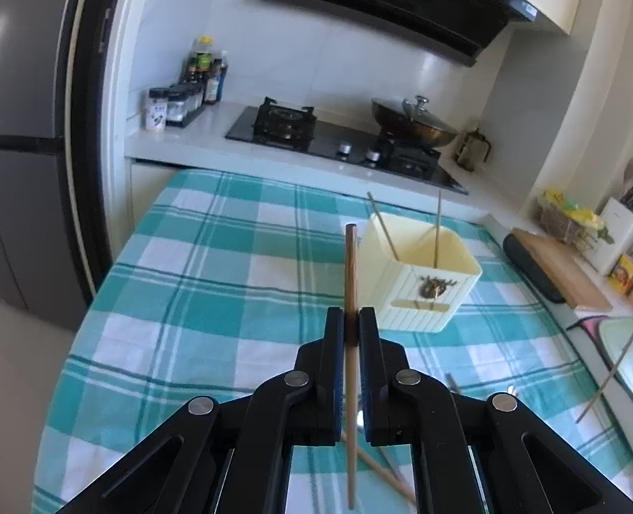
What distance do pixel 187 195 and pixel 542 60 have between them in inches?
50.76

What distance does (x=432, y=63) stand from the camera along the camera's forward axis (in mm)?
1031

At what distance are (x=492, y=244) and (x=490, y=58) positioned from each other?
0.914 m

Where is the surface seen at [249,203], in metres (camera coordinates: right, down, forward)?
(-0.138, -0.107, 0.621)

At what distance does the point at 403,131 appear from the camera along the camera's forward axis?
0.866 meters

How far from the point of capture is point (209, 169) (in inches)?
26.86

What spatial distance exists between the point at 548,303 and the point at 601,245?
18.36 inches

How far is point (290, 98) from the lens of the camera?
1.104m

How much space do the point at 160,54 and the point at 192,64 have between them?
231 millimetres

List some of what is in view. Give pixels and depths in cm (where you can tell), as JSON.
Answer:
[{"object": "checked tablecloth", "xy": [210, 287], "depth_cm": 42.0}, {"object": "cream utensil holder", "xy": [421, 292], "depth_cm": 39.1}, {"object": "fridge", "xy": [14, 146]}, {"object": "wooden chopstick", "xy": [351, 277]}]

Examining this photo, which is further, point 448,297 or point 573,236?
point 573,236

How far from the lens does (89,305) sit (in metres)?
0.846

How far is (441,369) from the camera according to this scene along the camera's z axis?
1.302 ft

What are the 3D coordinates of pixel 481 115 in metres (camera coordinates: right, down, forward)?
(0.743, -0.642, 1.165)

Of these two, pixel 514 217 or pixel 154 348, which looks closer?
pixel 154 348

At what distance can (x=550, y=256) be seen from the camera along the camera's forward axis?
63.7 cm

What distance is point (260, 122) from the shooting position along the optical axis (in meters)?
0.839

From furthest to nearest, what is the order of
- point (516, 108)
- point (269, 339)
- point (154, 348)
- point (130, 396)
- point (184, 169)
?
point (516, 108), point (184, 169), point (269, 339), point (154, 348), point (130, 396)
